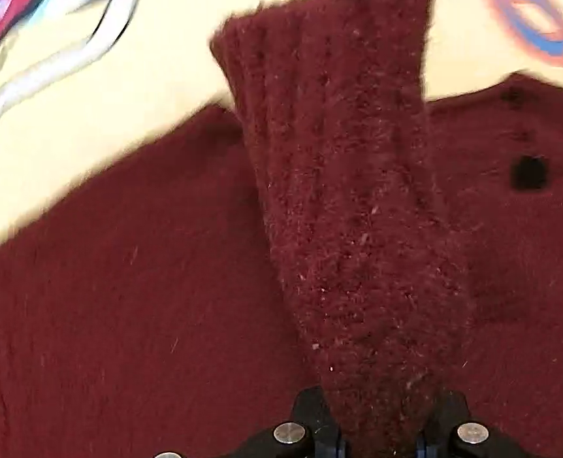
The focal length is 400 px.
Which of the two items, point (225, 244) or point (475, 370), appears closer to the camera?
point (475, 370)

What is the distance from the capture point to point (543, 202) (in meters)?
0.14

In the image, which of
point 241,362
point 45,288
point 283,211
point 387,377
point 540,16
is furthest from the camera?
point 540,16

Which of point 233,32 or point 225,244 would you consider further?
point 225,244

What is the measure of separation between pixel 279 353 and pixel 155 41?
211 mm

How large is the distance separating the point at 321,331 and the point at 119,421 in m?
0.10

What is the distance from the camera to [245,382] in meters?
0.14

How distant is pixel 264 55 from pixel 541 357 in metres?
0.14

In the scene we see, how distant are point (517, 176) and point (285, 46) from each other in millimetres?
105

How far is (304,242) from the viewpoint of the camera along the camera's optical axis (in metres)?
0.11

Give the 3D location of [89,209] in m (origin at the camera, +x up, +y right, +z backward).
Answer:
(0.010, -0.096, -0.182)

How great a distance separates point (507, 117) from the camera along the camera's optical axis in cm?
15.7

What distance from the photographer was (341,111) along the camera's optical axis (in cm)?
11.5

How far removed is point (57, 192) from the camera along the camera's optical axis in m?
0.20

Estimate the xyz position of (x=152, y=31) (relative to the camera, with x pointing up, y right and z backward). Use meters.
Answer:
(0.134, -0.096, -0.243)

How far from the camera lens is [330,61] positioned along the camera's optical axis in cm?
11.9

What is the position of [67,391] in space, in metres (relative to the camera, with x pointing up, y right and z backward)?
(-0.066, -0.097, -0.147)

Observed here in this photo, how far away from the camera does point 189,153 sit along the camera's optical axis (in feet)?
0.60

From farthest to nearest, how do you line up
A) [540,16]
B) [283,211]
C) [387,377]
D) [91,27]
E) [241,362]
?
[91,27] → [540,16] → [241,362] → [283,211] → [387,377]

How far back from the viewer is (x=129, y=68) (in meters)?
0.23

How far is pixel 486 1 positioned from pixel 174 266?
25.7 centimetres

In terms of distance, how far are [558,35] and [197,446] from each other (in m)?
0.31
